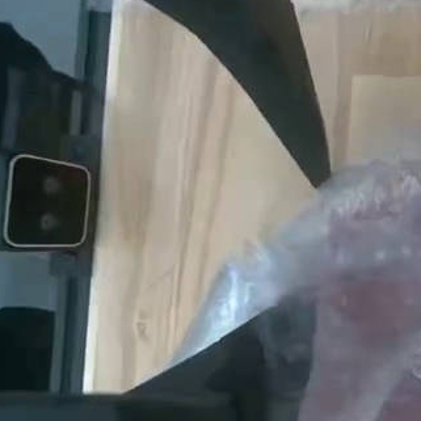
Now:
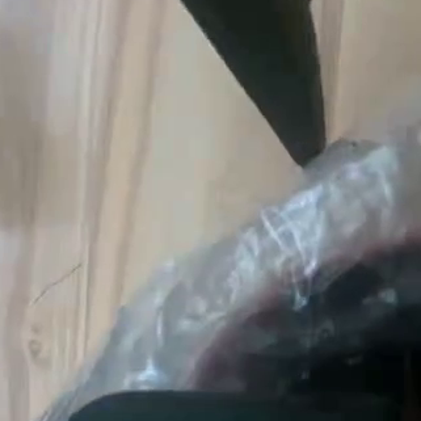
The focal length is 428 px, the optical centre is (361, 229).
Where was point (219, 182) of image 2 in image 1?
[264, 214]
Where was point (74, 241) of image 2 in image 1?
[169, 254]
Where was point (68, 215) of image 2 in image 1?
[166, 237]
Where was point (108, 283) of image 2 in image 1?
[190, 281]
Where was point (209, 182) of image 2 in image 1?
[257, 214]
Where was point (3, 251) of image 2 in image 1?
[123, 261]
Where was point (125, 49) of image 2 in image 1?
[206, 133]
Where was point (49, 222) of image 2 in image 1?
[153, 242]
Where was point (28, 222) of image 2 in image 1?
[140, 242]
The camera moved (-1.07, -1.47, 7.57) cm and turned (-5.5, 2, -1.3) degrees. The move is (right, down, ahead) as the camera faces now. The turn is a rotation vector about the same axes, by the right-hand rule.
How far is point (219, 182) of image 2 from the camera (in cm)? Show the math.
Same point in image 1: (264, 214)
Lens distortion: small
Corrected for the turn = (264, 214) rotated by (5.5, -2, 1.3) degrees = (248, 170)
Disparity in x = 248 - 219 = 29 px
Pixels from centre = 248 - 361 = -113 px
Depth = (focal length * move right - pixels from centre * move ahead) / disparity = (428 * (-1.07) - (-113) * 7.57) / 29 = (-457.96 - (-855.41)) / 29 = 397.45 / 29 = 13.7 cm
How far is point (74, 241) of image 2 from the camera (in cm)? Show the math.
Same point in image 1: (169, 254)
Lens distortion: small
Corrected for the turn = (169, 254) rotated by (5.5, -2, 1.3) degrees = (151, 208)
Disparity in x = 151 - 74 = 77 px
Pixels from centre = 151 - 361 = -210 px
Depth = (focal length * move right - pixels from centre * move ahead) / disparity = (428 * (-1.07) - (-210) * 7.57) / 77 = (-457.96 - (-1589.7)) / 77 = 1131.74 / 77 = 14.7 cm
